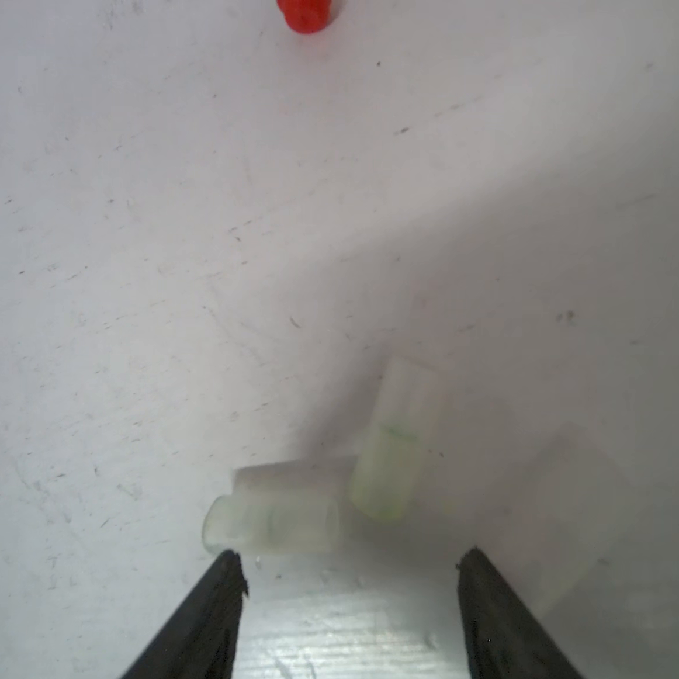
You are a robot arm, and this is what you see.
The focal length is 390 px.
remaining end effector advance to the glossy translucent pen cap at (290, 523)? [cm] ~1.8 cm
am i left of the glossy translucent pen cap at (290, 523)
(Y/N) N
